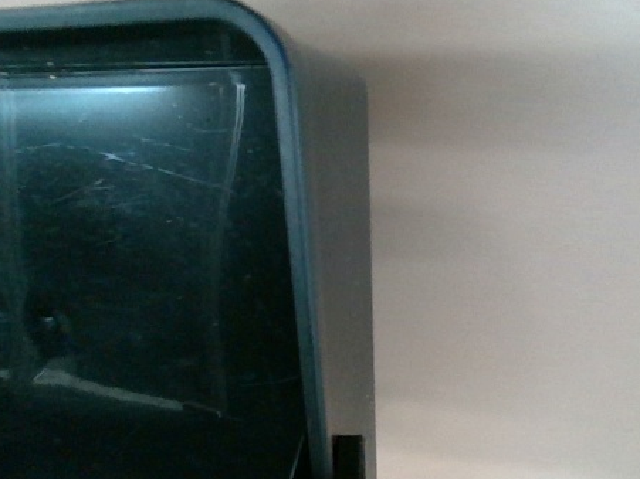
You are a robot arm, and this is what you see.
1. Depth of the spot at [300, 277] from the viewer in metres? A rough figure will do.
roughly 0.12m
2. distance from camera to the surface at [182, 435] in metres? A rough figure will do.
roughly 0.28m
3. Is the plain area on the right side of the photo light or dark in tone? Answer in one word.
Light
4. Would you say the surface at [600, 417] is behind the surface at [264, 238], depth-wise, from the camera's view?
yes
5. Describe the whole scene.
A close-up shows the rounded corner of an object with a dark, glossy, scratched panel and a blue-grey rim. Its plain grey side faces a pale, softly shadowed surface on the right. The panel catches a bright reflection near its top, and a small black piece sits at the bottom edge of the photo.
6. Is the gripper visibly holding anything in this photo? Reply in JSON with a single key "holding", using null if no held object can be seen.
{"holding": null}
